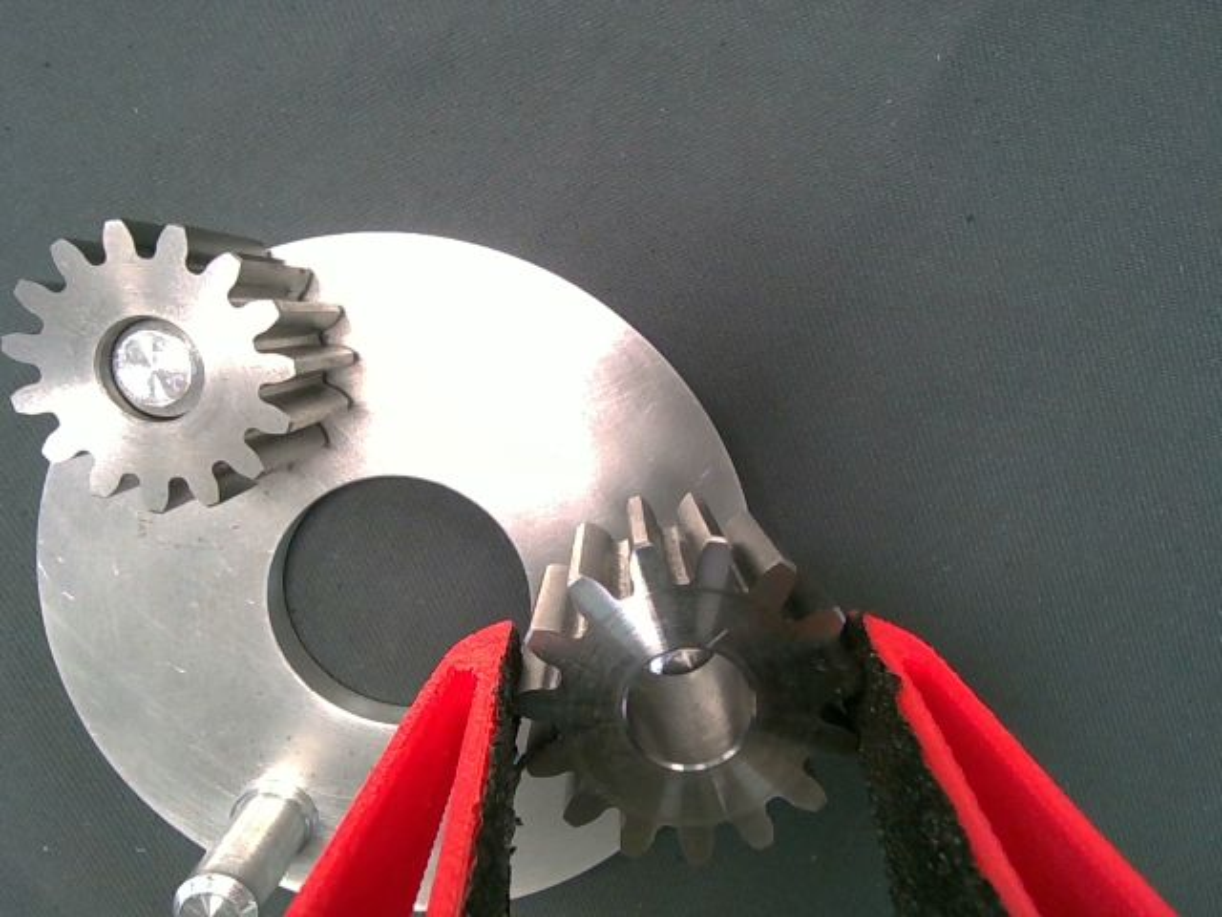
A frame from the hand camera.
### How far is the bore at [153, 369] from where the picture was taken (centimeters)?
10 cm.

